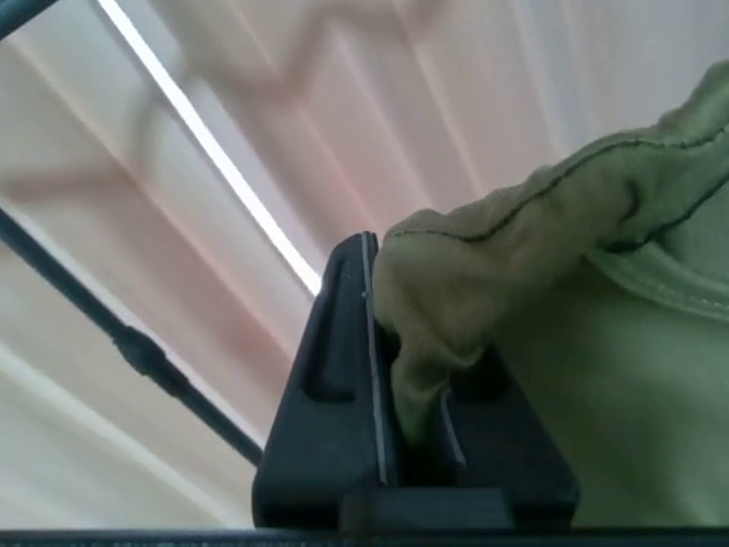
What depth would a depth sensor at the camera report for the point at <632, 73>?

About 67.3 cm.

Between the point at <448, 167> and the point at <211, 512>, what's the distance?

About 83.5 cm.

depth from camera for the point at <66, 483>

About 83.1 cm.

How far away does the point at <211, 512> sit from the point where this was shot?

About 99.6 cm.

